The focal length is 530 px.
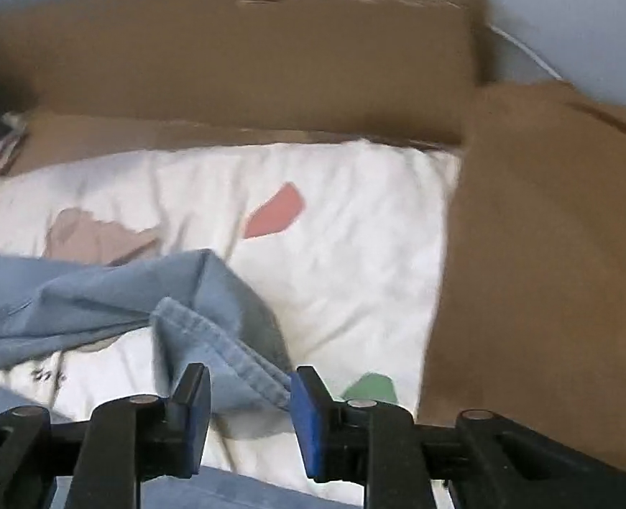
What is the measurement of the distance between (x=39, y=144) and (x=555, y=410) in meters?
0.83

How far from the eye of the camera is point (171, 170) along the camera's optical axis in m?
0.65

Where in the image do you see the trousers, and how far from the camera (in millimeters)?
(30,302), 537 millimeters

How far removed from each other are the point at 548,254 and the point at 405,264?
0.17 m

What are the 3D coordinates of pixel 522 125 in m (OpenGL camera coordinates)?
(0.180, 0.107, -0.419)

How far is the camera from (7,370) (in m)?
0.53

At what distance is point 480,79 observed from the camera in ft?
1.58

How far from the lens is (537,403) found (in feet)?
1.11

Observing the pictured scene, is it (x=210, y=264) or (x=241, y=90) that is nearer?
(x=210, y=264)

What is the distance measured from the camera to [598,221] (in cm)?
36.9

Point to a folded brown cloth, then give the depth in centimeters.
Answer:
[590,280], 35.4 centimeters

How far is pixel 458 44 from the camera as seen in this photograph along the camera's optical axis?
44.6cm

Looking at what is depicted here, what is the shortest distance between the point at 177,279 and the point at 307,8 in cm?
28.6

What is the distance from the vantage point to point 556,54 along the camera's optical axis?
450 mm

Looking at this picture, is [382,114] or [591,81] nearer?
[591,81]

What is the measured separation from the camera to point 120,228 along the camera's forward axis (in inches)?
24.14

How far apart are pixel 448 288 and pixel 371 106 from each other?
0.27 m

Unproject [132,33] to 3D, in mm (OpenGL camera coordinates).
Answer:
(-231, 290, -627)

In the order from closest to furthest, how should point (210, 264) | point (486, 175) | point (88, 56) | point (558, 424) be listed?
point (558, 424)
point (486, 175)
point (210, 264)
point (88, 56)
